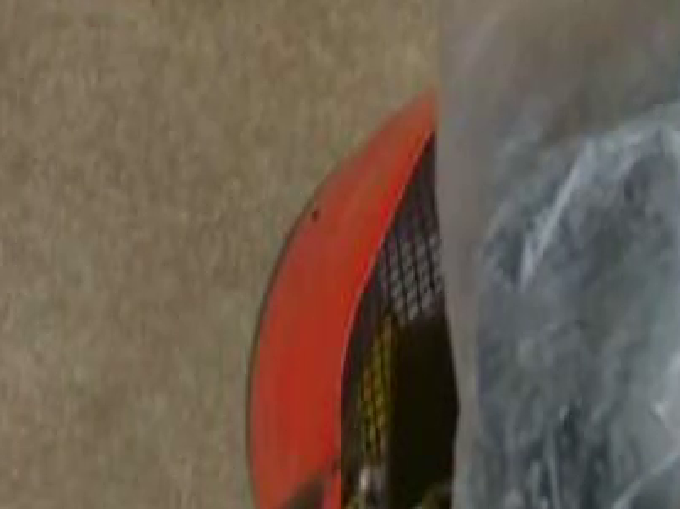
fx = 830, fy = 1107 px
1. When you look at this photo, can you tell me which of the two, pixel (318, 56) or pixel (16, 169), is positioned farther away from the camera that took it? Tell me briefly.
My answer is pixel (318, 56).
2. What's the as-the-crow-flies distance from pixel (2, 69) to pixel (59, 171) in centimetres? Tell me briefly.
The distance is about 4.8 centimeters.
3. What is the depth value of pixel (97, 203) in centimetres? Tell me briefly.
Approximately 42.5 centimeters.
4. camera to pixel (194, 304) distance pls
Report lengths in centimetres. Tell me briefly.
Roughly 42.7 centimeters from the viewpoint.
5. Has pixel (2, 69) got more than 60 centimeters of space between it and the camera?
No.
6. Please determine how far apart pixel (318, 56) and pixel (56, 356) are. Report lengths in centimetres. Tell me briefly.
About 19.2 centimeters.
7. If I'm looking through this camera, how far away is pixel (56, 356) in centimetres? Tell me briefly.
Somewhere near 39.9 centimeters.
